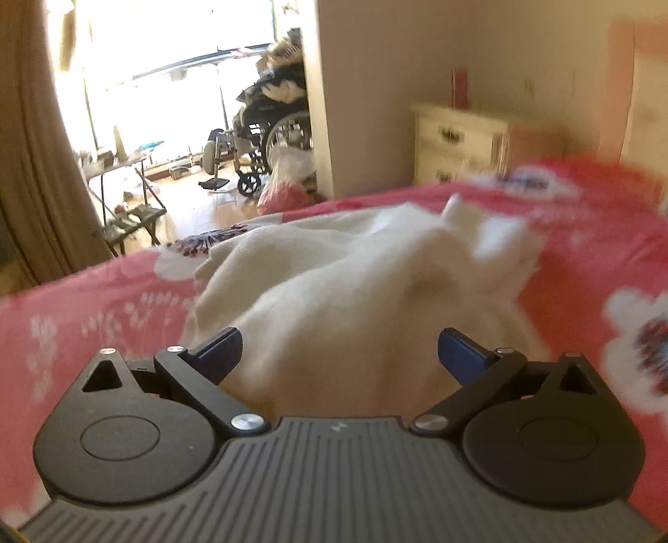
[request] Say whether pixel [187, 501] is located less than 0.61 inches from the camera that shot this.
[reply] no
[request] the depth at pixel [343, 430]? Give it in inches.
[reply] about 2 inches
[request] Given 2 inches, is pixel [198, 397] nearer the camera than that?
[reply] no
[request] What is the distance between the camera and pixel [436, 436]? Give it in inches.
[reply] about 2 inches
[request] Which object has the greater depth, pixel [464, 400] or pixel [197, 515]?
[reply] pixel [464, 400]
